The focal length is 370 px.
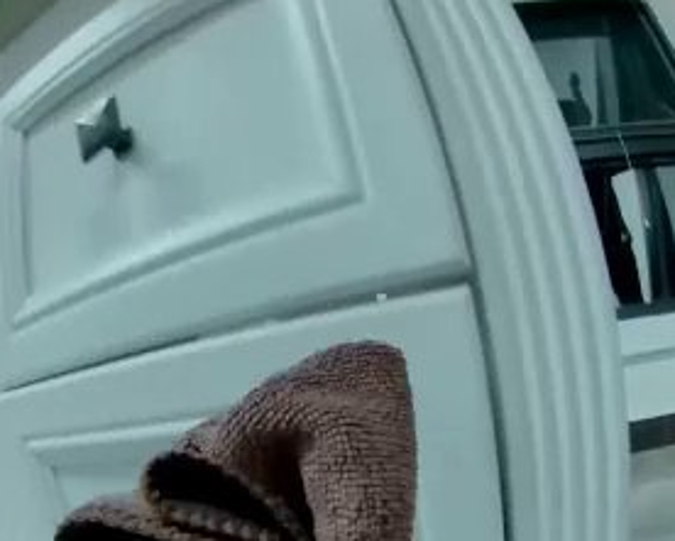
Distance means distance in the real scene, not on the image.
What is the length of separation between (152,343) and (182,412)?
0.116ft

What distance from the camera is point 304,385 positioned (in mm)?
78

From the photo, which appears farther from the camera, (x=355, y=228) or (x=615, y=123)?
(x=615, y=123)

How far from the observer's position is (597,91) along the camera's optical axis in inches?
52.84

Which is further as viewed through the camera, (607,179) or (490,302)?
(607,179)

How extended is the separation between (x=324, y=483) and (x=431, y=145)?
127 mm

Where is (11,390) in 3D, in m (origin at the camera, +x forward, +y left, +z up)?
(0.186, 0.216, -0.065)

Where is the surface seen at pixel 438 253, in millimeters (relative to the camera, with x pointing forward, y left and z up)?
(135, -37, 7)

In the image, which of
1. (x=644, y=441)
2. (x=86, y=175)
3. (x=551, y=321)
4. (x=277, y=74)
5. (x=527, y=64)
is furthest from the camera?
(x=644, y=441)

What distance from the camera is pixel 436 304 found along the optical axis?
132 millimetres

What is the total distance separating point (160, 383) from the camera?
0.153m

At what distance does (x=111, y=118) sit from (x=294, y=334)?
146 millimetres

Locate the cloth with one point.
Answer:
[306,503]

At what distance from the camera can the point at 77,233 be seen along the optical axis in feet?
0.628

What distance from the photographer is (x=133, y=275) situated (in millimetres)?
168

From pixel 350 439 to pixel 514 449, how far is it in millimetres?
85

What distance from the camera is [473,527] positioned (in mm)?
112

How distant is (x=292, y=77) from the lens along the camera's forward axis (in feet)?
0.557
